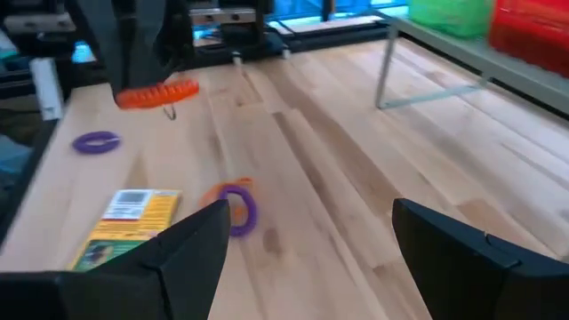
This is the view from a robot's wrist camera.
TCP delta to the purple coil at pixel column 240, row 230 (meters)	left 0.060, then down 0.109, then forward 0.141
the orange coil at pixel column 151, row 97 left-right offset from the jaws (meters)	left 0.086
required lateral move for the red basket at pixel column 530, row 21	right
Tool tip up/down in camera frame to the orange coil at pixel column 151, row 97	up
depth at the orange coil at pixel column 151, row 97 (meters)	0.154
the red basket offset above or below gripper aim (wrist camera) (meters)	up 0.079
